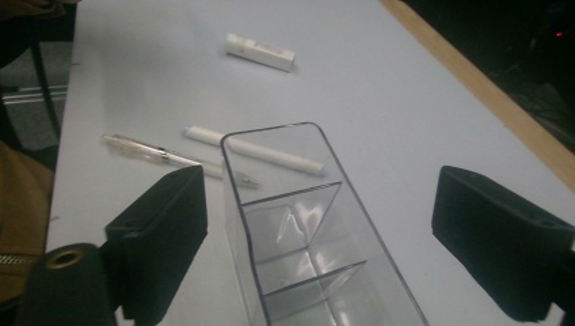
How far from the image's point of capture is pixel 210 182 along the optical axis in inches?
10.38

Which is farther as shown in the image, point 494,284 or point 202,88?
point 202,88

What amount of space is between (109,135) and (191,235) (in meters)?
0.235

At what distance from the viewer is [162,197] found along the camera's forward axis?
7.4 centimetres

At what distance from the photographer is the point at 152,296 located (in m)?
0.066

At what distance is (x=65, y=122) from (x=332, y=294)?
11.17 inches

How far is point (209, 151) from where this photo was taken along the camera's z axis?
0.284 metres

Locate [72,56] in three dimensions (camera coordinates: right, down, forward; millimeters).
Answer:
(-244, -121, 333)

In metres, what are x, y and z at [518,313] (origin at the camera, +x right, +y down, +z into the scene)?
(0.053, 0.035, 0.068)

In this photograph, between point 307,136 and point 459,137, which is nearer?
point 307,136

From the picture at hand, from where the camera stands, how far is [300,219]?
20.5 centimetres

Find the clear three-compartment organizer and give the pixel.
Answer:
(308, 247)

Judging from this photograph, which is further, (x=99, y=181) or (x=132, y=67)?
(x=132, y=67)

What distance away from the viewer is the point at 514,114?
434mm

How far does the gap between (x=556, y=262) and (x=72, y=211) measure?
10.95 inches

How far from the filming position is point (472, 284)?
24.5 centimetres

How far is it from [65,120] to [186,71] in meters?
0.134

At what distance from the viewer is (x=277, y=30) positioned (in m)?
0.442
